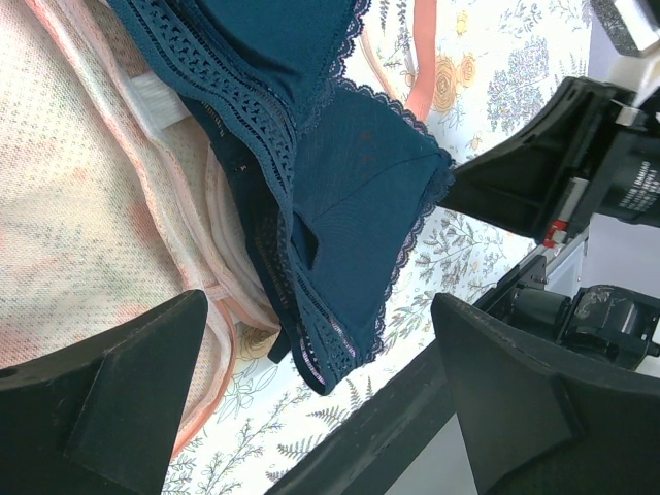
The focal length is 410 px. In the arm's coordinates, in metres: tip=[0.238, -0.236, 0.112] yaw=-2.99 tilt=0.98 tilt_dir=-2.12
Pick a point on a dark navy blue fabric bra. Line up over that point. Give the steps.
Dark navy blue fabric bra: at (335, 172)
Where the gripper would land: (207, 263)
Offset right in the image ≈ 0.057 m
Offset up in the image ≈ 0.046 m
Image right, in the arm's axes = (cos(yaw), sin(yaw)) = (cos(-2.99), sin(-2.99)) = (-0.989, -0.151)
Image up, in the arm's axes = (-sin(yaw), cos(yaw)) = (0.151, -0.989)
Move = offset right * image right + offset up * image up = 0.057 * (-0.989, -0.151) + 0.046 * (0.151, -0.989) = (-0.049, -0.054) m
Target = tip + move = (0.238, -0.236) + (-0.049, -0.054) = (0.189, -0.290) m
Distance to move = sqrt((-0.049)^2 + (-0.054)^2) = 0.073 m
Lined up already (within 0.02 m)? 0.073 >= 0.02, so no
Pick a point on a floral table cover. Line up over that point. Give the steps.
Floral table cover: at (507, 52)
Where the gripper would land: (207, 263)
Offset right in the image ≈ 0.331 m
Offset up in the image ≈ 0.166 m
Image right, in the arm's axes = (cos(yaw), sin(yaw)) = (cos(-2.99), sin(-2.99)) = (-0.989, -0.151)
Image up, in the arm's axes = (-sin(yaw), cos(yaw)) = (0.151, -0.989)
Move = offset right * image right + offset up * image up = 0.331 * (-0.989, -0.151) + 0.166 * (0.151, -0.989) = (-0.302, -0.214) m
Target = tip + move = (0.238, -0.236) + (-0.302, -0.214) = (-0.064, -0.450) m
Distance to move = sqrt((-0.302)^2 + (-0.214)^2) = 0.370 m
Lined up already (within 0.02 m)? 0.370 >= 0.02, so no
